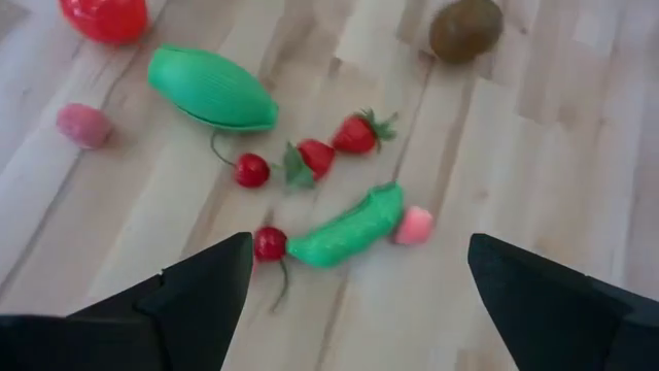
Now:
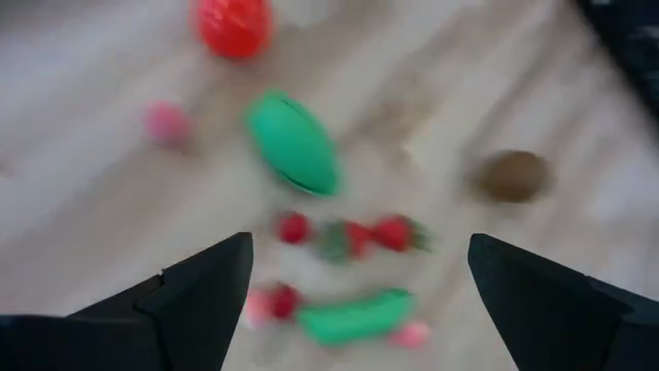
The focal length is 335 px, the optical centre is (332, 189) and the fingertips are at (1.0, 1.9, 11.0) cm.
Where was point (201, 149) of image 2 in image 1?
[130, 137]
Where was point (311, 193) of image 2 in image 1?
[252, 129]
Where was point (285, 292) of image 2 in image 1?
[268, 233]
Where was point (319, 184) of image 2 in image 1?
[257, 118]
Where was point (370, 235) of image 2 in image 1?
[332, 147]
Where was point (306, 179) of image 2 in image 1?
[240, 119]
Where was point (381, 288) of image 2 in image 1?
[365, 192]
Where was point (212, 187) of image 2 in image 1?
[156, 166]
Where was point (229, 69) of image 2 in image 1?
[129, 56]
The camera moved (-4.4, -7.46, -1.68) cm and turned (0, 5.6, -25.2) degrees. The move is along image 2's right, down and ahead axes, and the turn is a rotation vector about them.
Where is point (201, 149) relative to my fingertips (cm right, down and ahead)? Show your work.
Match in image 1: (130, 137)
Lens distortion: small
Corrected for the turn = (130, 137) rotated by (0, -5.6, 25.2) degrees = (129, 40)
Shift in y = 40 − 149 = -109 px
Pixels from centre = 40 − 189 = -149 px
Depth = (focal length × move down − pixels from centre × move ahead) / shift = (335 × (-7.46) − (-149) × (-1.68)) / (-109) = (-2499.1 − 250.32) / (-109) = -2749.42 / (-109) = 25.2 cm
Right of the camera = (x − centre x) × depth / focal length = (201 − 332) × 25.2 / 335 = -9.9 cm
Down from the camera = (y − centre y) × depth / focal length = (149 − 189) × 25.2 / 335 = -3.0 cm
Offset = (right, down, depth) − fingertips = (-9.9, -3.0, 25.2) − (1.0, 1.9, 11.0) = (-10.9, -4.9, 14.2) cm
Between the fingers? no
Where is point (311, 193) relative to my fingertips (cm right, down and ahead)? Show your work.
Match in image 1: (252, 129)
Lens distortion: small
Corrected for the turn = (252, 129) rotated by (0, -5.6, 25.2) degrees = (252, 91)
Shift in y = 91 − 193 = -102 px
Pixels from centre = 91 − 189 = -98 px
Depth = (focal length × move down − pixels from centre × move ahead) / shift = (335 × (-7.46) − (-98) × (-1.68)) / (-102) = (-2499.1 − 164.64) / (-102) = -2663.74 / (-102) = 26.1 cm
Right of the camera = (x − centre x) × depth / focal length = (311 − 332) × 26.1 / 335 = -1.6 cm
Down from the camera = (y − centre y) × depth / focal length = (193 − 189) × 26.1 / 335 = 0.3 cm
Offset = (right, down, depth) − fingertips = (-1.6, 0.3, 26.1) − (1.0, 1.9, 11.0) = (-2.6, -1.6, 15.1) cm
Between the fingers? no
